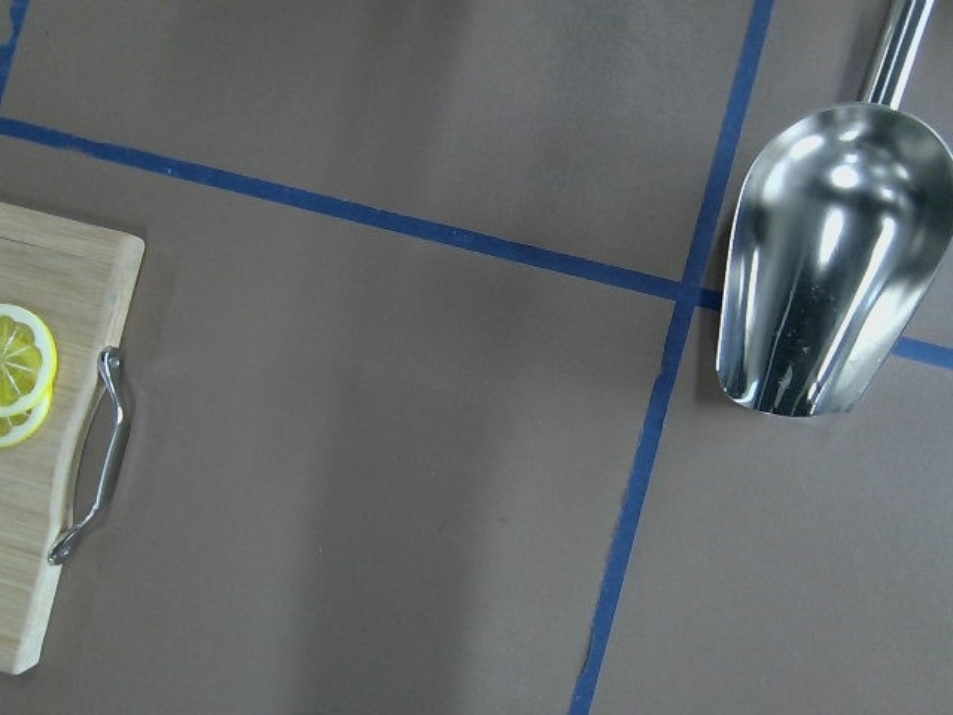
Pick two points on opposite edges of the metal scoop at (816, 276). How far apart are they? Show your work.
Physical span ≈ 16.2 cm
Endpoints: (756, 409), (906, 81)
Span in the image = √((906 - 756)² + (409 - 81)²) = 361 px
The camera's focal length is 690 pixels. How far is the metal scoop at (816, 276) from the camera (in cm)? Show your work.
Depth = focal length × physical span / span in the image = 690 × 16.2 / 361 = 31.0 cm
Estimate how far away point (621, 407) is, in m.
0.36
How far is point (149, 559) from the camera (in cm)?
37.2
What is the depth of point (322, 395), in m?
0.37
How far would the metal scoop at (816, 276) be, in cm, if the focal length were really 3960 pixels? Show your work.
Depth = focal length × physical span / span in the image = 3960 × 16.2 / 361 = 177.7 cm
